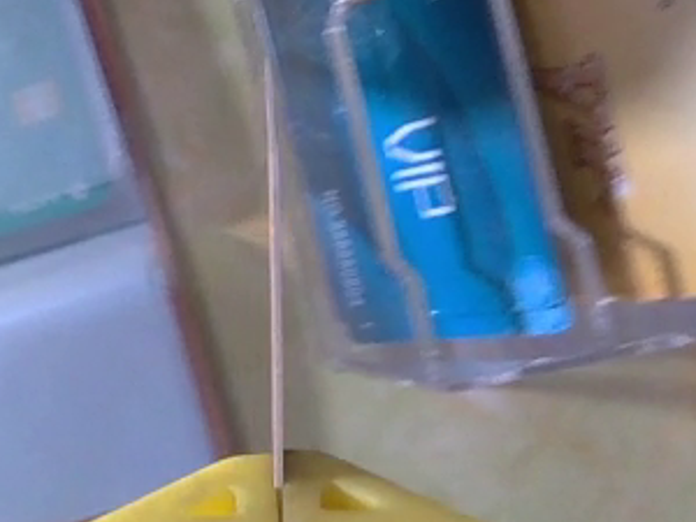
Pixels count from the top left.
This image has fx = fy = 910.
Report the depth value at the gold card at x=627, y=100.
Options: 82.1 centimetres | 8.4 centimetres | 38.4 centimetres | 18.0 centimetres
18.0 centimetres
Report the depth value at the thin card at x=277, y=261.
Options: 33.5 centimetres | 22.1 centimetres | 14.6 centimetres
22.1 centimetres
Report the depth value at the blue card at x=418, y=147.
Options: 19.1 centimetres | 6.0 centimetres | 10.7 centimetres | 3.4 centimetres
19.1 centimetres
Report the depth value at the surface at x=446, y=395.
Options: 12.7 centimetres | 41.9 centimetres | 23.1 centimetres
23.1 centimetres
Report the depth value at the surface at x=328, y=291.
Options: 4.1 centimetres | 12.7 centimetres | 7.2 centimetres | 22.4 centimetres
22.4 centimetres
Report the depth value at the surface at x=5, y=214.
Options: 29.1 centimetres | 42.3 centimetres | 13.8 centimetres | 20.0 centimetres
20.0 centimetres
